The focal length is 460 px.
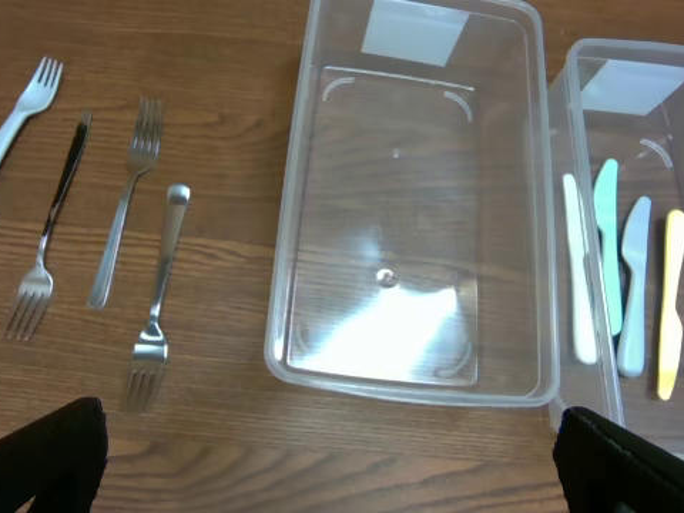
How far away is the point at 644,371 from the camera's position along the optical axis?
0.398m

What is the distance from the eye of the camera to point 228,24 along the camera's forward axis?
1.488ft

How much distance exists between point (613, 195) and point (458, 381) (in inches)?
9.24

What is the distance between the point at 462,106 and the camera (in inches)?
18.00

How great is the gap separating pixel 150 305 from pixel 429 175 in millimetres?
268

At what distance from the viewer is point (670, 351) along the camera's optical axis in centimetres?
39.7

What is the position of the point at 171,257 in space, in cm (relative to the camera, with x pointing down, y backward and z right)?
(0.1, -37.7, -14.0)

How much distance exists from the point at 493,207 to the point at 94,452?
39.7 centimetres

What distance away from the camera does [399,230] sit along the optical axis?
41.2 cm

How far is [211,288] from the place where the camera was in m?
0.375

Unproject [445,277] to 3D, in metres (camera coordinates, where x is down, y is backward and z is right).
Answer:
(0.018, -0.404, 0.089)

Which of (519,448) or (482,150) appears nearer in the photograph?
(519,448)

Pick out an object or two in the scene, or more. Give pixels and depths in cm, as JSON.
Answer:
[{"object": "empty container", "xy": [411, 376], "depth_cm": 37.5}]

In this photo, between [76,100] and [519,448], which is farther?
[76,100]

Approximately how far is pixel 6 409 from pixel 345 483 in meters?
0.255

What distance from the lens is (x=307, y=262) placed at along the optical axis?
39.2cm

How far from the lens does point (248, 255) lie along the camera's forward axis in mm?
387

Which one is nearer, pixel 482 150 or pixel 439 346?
pixel 439 346
